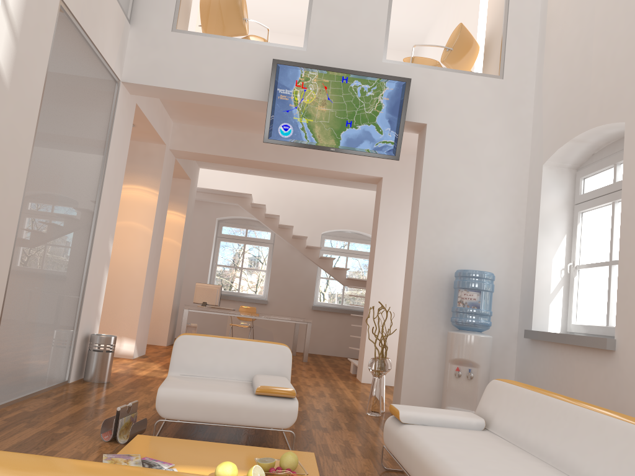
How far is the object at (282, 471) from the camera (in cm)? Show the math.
Edges: (269, 470), (296, 473)
Real size ~ 13.1 cm
Apparent size = sqrt((296 - 269)**2 + (473 - 470)**2) = 27 px
Focal length ~ 550 px
Distance = focal length * real size / apparent size = 550 * 13.1 / 27 = 266.9 cm
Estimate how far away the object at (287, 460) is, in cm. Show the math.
Edges: (291, 450), (291, 470)
Real size ~ 10.0 cm
Apparent size = 470 - 450 = 20 px
Distance = focal length * real size / apparent size = 550 * 10.0 / 20 = 275.0 cm
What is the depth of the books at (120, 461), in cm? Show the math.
Edges: (102, 458), (141, 460)
Real size ~ 17.8 cm
Apparent size = sqrt((141 - 102)**2 + (460 - 458)**2) = 39 px
Distance = focal length * real size / apparent size = 550 * 17.8 / 39 = 251.0 cm
